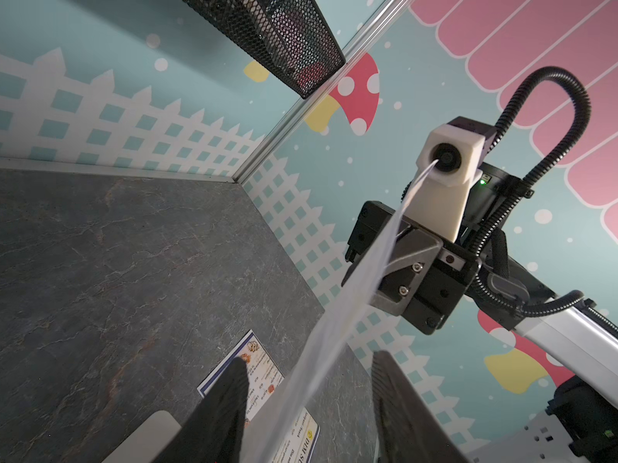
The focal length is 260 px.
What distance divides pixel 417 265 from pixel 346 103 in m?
0.63

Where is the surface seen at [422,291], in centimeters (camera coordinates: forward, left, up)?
(21.3, -9.3, -4.5)

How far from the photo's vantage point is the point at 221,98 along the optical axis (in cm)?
54.5

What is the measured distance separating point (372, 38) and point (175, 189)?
0.61 meters

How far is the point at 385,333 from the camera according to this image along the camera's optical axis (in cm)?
74.7

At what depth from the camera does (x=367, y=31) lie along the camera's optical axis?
2.139 ft

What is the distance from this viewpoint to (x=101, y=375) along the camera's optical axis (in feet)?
0.95

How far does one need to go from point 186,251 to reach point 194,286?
0.07 metres

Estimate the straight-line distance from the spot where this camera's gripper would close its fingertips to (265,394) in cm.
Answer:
40.7

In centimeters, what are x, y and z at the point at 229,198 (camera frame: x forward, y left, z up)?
(71.2, 21.9, 8.5)

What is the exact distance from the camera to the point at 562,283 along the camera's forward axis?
0.59 metres

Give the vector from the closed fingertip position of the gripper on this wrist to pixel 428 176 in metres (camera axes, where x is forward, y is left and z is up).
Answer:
(0.102, -0.093, 0.088)

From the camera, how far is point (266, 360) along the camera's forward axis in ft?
1.58

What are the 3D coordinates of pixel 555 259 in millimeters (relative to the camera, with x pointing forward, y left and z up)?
(588, -553, -58)

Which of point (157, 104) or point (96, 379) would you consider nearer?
point (96, 379)

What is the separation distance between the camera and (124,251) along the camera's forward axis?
15.45 inches

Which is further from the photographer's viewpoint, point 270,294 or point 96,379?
point 270,294

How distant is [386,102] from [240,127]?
38.8 cm

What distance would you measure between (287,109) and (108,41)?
0.47 m

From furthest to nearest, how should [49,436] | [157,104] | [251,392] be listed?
[157,104] → [251,392] → [49,436]

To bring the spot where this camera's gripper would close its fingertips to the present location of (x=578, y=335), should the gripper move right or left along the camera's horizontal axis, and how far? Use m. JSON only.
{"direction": "right", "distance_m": 0.280}

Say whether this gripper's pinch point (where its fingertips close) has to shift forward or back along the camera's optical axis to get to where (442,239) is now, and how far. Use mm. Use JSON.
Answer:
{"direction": "forward", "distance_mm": 115}

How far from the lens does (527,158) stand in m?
0.58

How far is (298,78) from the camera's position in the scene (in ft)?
1.20

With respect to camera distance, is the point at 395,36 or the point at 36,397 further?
the point at 395,36

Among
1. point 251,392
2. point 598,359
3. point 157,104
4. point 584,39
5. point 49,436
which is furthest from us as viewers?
point 584,39

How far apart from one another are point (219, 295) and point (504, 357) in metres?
0.69
